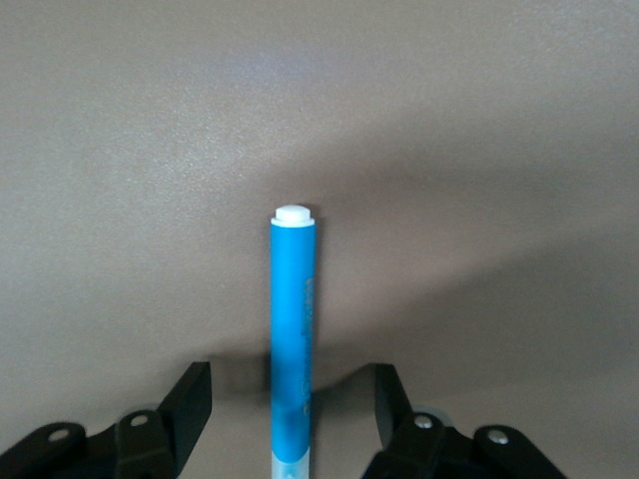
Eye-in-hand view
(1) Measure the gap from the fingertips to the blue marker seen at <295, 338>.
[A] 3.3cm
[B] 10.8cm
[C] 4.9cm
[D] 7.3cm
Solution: A
